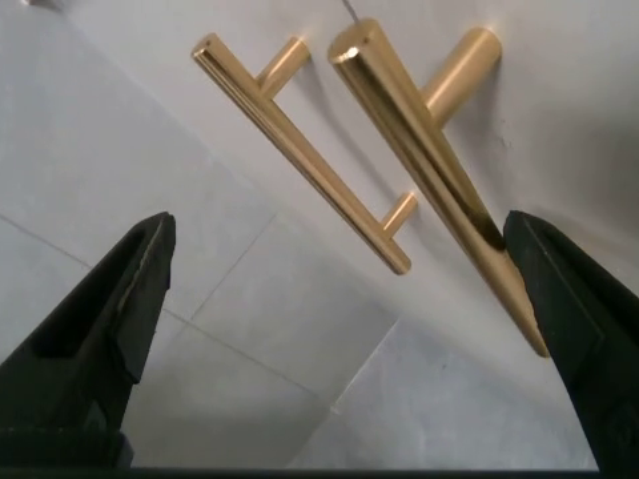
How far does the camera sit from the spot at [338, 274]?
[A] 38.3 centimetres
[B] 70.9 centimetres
[B]
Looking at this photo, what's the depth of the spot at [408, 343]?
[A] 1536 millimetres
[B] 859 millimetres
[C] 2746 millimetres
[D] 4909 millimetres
[B]
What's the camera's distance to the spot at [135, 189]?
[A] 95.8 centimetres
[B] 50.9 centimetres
[B]
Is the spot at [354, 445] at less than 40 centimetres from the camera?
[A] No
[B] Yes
[A]
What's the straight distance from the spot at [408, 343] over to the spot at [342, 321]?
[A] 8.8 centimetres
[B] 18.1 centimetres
[B]
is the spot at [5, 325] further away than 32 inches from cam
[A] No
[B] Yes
[A]
